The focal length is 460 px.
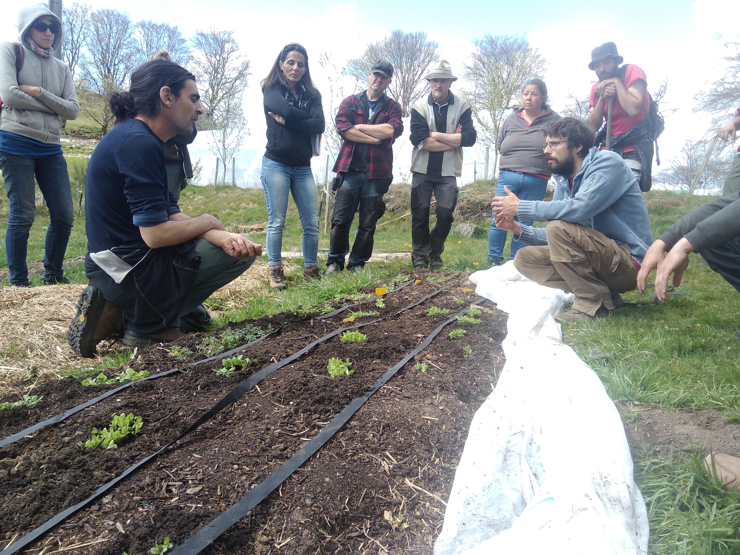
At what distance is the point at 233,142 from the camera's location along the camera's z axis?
25483 millimetres

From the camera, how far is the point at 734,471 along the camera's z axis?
1352 mm

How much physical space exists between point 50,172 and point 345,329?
3.27 metres

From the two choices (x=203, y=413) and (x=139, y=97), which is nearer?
(x=203, y=413)

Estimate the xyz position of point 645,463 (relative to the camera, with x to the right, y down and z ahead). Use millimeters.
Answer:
(919, 621, 1511)

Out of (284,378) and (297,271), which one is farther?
(297,271)

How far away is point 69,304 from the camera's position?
380cm

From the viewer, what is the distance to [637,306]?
339cm

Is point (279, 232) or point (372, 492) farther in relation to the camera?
point (279, 232)

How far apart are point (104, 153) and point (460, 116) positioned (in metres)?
3.54

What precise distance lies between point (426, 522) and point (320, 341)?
1433mm

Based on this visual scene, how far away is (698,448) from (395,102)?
13.9ft

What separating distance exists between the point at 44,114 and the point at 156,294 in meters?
2.52

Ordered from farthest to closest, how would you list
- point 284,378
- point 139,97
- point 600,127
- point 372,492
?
point 600,127 → point 139,97 → point 284,378 → point 372,492

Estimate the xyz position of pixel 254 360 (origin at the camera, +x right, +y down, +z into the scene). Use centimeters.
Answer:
(-62, 44, 244)

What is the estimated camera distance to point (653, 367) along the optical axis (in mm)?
2193

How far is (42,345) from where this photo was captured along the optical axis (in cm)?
308

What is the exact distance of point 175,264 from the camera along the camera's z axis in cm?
282

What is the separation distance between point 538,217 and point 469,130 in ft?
6.49

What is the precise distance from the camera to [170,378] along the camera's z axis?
2.32m

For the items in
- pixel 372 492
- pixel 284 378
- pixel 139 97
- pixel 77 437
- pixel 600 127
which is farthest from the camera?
pixel 600 127

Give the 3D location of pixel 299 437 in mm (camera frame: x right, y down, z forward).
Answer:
(-275, 621, 1768)

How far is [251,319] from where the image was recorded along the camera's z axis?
326cm
